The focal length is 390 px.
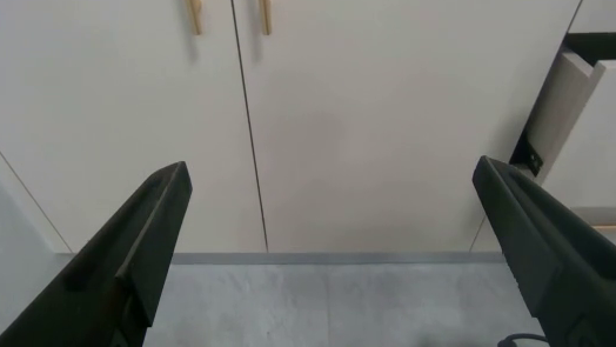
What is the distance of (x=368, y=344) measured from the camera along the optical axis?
697mm

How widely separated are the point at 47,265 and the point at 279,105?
0.55 m

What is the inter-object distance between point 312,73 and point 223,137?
0.16 m

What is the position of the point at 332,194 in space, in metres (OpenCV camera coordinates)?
(0.039, 0.035, 0.638)

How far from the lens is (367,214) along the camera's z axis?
673mm

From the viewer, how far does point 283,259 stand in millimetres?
818

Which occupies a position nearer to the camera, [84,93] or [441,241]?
[84,93]

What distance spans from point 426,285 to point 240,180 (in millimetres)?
456

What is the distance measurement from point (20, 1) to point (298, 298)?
63.4cm

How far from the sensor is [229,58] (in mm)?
479

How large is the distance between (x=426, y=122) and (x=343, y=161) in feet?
0.43

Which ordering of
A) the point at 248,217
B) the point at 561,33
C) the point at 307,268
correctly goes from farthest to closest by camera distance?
the point at 307,268 → the point at 248,217 → the point at 561,33

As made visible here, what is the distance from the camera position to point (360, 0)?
0.44m

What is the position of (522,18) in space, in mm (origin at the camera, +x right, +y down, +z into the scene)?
(253, -183, 458)

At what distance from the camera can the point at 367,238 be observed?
71.5 centimetres

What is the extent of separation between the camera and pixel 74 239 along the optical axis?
2.292 ft

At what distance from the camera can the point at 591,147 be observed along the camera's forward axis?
20.60 inches

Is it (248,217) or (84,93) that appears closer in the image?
(84,93)

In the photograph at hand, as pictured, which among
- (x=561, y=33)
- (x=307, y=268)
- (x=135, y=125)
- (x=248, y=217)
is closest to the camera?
(x=561, y=33)

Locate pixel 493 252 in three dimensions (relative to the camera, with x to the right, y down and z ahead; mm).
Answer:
(397, 169, 816)

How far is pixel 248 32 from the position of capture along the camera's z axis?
459 millimetres

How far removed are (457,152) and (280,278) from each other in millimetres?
438

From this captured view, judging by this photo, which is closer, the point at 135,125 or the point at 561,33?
the point at 561,33
